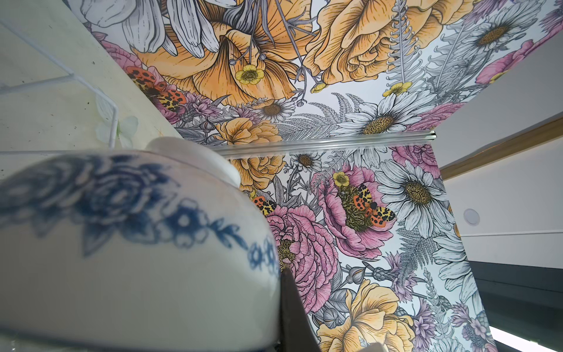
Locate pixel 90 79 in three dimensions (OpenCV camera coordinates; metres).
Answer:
(-0.292, -0.133, 0.313)

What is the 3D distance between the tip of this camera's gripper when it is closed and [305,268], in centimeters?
64.1

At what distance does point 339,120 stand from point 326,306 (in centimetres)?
57.2

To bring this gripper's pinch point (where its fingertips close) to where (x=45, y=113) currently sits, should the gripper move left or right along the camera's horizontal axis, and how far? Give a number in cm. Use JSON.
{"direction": "left", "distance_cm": 28.5}

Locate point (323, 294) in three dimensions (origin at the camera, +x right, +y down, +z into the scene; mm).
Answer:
(160, 382, 646)

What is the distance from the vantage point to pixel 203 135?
2.264ft

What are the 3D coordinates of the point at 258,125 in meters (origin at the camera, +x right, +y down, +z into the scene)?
(-0.053, -0.136, 0.661)

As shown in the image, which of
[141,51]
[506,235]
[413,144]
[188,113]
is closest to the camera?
[141,51]

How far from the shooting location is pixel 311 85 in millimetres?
510

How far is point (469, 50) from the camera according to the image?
1.492 ft

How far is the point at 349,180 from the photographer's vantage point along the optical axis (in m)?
0.760

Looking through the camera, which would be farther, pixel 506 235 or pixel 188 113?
pixel 506 235

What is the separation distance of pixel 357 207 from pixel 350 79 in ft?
1.409

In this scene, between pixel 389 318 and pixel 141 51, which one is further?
pixel 389 318

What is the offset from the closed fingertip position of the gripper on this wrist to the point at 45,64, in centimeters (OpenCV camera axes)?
(-29.0, -17.6, 15.6)

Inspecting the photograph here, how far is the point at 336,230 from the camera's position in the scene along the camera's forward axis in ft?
2.313

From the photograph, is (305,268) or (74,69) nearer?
(74,69)

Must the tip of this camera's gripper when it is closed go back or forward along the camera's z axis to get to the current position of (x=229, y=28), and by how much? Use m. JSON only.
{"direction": "forward", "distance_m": 0.263}

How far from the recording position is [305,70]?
0.463 m

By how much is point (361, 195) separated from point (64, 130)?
0.787 metres

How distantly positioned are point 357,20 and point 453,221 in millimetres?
741

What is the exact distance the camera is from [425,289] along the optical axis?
2.127 feet

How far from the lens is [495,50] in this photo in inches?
18.14

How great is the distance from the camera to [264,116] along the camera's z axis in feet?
2.008

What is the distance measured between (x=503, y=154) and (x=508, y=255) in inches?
29.75

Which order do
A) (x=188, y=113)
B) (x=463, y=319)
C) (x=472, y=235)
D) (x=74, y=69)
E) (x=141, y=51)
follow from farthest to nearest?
(x=472, y=235) → (x=463, y=319) → (x=188, y=113) → (x=141, y=51) → (x=74, y=69)

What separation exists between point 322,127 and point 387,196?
13.64 inches
